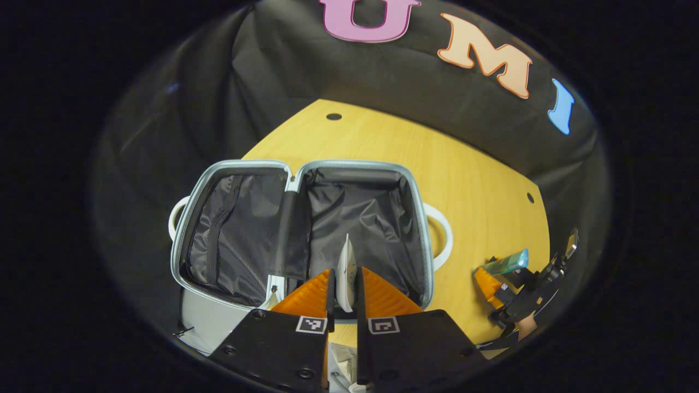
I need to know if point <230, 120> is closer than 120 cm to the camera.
yep
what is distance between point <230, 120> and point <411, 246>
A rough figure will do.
95 cm
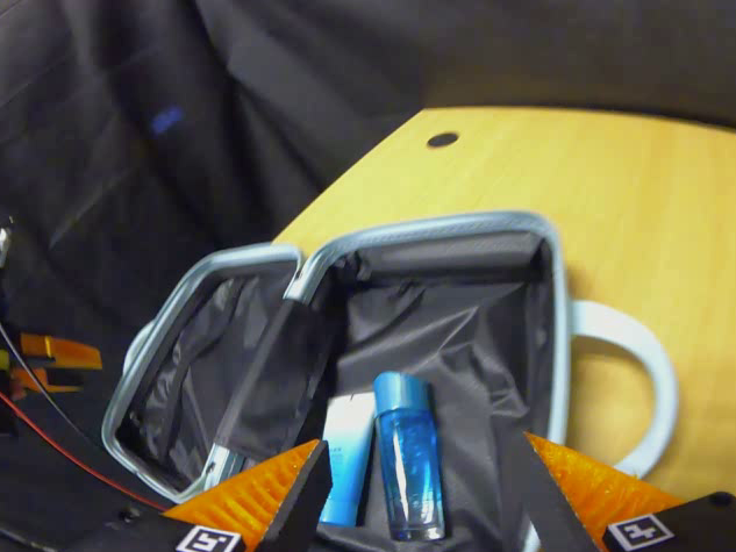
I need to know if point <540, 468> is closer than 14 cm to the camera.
yep
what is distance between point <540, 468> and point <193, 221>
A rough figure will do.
87 cm
